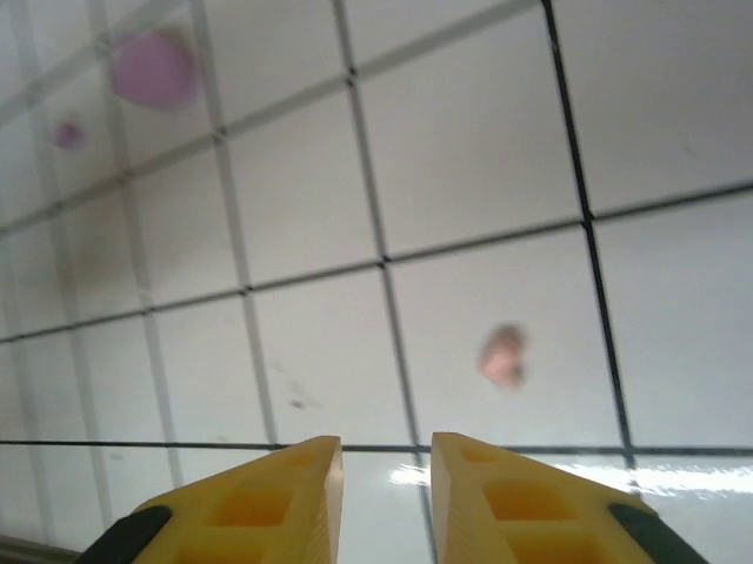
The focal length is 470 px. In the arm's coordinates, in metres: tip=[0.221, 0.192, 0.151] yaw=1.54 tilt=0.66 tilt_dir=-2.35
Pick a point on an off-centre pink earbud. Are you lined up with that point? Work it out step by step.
Off-centre pink earbud: at (504, 355)
Going straight down, the gripper lands at: (532, 350)
Offset right in the picture ≈ -0.013 m
Offset up in the picture ≈ -0.003 m
Picture right, in the arm's axes = (cos(yaw), sin(yaw)) = (cos(1.54), sin(1.54)) = (0.031, 1.000)
Picture up, in the arm's axes = (-sin(yaw), cos(yaw)) = (-1.000, 0.031)
Move = offset right * picture right + offset up * picture up = -0.013 * (0.031, 1.000) + (-0.003) * (-1.000, 0.031) = (0.003, -0.013) m
New position = tip + move = (0.221, 0.192) + (0.003, -0.013) = (0.224, 0.179) m
Length of the move = sqrt(0.003^2 + (-0.013)^2) = 0.013 m
Lined up (within 0.02 m)? 0.013 < 0.02, so yes
